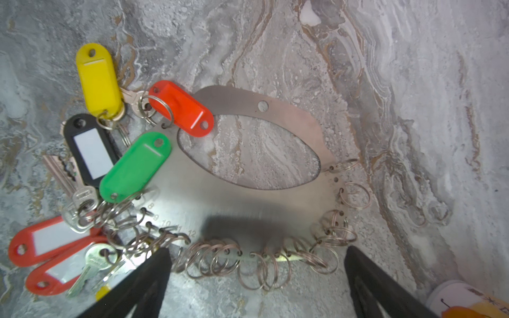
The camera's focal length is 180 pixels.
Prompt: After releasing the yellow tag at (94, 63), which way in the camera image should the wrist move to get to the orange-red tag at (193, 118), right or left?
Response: right

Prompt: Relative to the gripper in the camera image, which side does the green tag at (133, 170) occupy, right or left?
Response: left

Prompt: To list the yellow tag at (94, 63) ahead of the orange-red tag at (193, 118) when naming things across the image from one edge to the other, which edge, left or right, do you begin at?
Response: left

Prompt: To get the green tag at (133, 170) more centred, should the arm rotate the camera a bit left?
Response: yes

